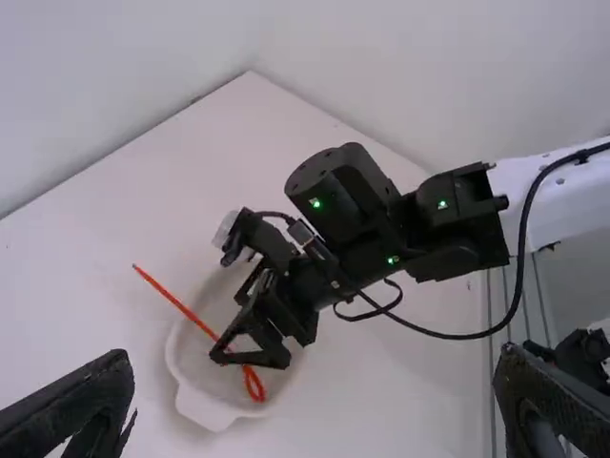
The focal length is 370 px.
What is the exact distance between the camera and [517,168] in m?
0.28

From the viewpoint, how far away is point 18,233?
0.44 metres

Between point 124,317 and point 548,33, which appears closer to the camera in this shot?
point 124,317

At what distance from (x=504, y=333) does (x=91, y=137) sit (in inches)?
28.26

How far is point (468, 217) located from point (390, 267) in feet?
0.25

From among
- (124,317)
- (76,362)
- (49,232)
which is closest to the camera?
(76,362)

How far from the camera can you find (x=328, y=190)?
11.04 inches

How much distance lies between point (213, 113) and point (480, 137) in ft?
1.96

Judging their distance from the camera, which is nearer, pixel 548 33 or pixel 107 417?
pixel 107 417

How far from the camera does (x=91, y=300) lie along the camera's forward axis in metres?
0.42

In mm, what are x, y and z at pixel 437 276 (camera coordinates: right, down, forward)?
(102, 35, 303)

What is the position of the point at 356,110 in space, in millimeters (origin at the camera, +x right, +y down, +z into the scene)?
(108, -303, 921)

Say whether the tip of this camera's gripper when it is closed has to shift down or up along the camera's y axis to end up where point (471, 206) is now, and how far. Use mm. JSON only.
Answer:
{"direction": "up", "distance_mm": 54}

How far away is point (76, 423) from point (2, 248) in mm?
462

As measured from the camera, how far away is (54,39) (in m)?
0.41

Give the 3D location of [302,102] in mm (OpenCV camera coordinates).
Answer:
(-27, -325, 928)

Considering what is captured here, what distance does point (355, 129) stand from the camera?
0.94 meters

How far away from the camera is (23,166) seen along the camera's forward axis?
17.93 inches

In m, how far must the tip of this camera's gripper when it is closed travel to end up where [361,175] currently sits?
0.20

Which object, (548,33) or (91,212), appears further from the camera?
(548,33)

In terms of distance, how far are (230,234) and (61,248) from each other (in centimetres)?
25.3

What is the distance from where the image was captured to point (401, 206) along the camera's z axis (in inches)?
12.10

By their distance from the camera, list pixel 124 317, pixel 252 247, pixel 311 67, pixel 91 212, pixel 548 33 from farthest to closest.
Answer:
pixel 311 67, pixel 548 33, pixel 91 212, pixel 124 317, pixel 252 247

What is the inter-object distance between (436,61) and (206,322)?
707 mm

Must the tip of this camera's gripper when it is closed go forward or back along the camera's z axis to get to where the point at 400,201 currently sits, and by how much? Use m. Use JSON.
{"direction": "forward", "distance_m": 0.213}

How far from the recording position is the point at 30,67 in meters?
0.40

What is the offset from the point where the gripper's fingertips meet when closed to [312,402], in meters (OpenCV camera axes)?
(-0.002, 0.165, 0.342)
